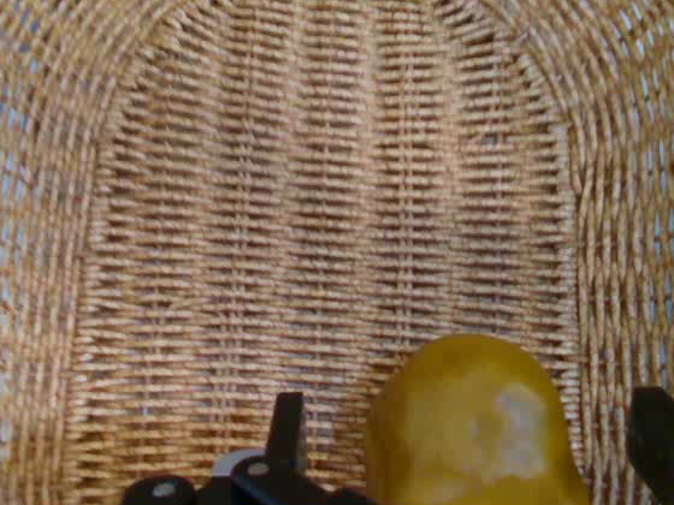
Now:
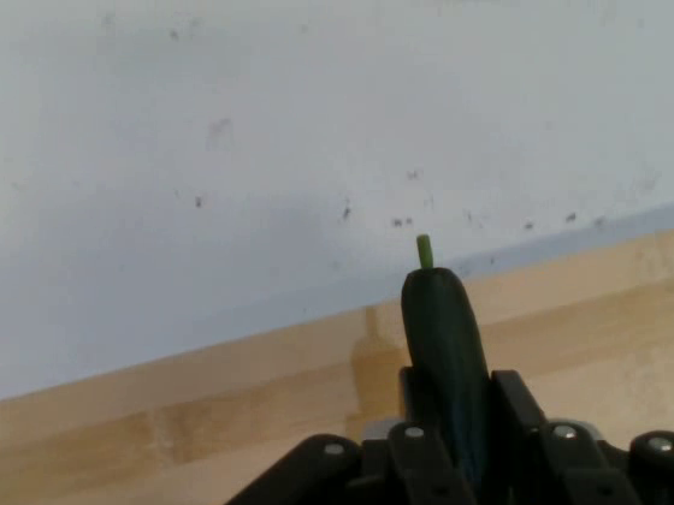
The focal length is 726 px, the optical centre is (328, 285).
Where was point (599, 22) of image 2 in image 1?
out of view
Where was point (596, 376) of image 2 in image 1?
out of view
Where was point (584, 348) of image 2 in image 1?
out of view
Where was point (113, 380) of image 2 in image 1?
out of view
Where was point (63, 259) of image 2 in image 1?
out of view
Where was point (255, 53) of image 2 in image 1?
out of view
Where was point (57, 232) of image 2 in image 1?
out of view
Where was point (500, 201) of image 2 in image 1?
out of view
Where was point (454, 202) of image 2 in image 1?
out of view
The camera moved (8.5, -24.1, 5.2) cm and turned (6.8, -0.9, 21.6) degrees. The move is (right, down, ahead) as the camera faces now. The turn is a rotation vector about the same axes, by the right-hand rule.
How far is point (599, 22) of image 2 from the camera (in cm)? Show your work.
Match in image 1: out of view, so can't triangulate
Depth ~ 34.4 cm
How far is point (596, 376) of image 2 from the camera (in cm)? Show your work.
Match in image 1: out of view, so can't triangulate
Depth ~ 27.6 cm
